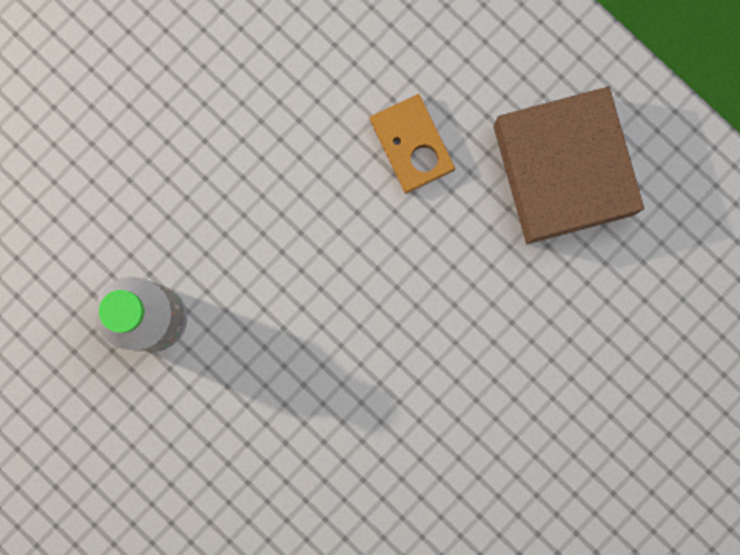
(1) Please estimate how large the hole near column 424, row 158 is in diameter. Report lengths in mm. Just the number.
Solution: 22
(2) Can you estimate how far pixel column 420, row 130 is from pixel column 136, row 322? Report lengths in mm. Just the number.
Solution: 281
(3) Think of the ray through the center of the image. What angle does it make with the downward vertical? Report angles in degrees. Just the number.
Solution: 4
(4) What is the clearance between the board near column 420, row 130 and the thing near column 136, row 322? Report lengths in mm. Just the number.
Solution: 199
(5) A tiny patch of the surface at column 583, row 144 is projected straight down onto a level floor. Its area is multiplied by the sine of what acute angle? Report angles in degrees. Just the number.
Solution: 90
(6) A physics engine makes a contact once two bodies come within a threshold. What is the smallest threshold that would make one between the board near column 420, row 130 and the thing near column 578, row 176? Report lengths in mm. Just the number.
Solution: 40
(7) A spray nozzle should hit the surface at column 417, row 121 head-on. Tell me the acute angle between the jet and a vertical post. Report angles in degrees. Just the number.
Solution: 0
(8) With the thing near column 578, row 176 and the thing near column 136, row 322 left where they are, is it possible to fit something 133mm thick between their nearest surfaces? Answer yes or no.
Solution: Yes
